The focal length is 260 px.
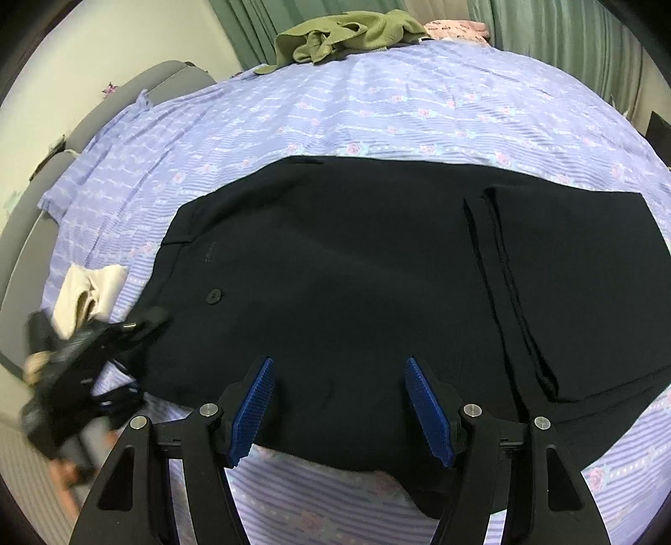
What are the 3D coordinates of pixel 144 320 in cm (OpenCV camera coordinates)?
(-16.5, 2.7, 17.2)

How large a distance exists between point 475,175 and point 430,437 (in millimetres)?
226

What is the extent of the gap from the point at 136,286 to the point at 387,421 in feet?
1.221

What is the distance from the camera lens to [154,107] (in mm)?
631

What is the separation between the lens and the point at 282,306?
0.169 m

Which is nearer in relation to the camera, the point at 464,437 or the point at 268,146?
the point at 464,437

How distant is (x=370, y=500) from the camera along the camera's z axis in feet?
0.411

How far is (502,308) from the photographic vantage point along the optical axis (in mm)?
142

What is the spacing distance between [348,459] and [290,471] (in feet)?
0.185

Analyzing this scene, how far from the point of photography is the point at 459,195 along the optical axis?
0.633 feet

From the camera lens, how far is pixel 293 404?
0.455 feet

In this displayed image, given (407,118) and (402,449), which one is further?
(407,118)

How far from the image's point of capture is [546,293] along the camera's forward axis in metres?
0.136

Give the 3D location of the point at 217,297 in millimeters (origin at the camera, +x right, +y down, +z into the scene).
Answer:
(-97, 8, 189)

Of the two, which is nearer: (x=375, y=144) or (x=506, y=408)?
(x=506, y=408)

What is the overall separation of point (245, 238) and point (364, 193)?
0.109 meters

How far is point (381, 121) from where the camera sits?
0.978 feet

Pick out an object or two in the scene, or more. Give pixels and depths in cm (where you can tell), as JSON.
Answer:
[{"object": "folded cream garment", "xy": [89, 293]}, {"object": "bed", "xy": [377, 109], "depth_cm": 31.9}, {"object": "olive garment", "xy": [343, 33]}]
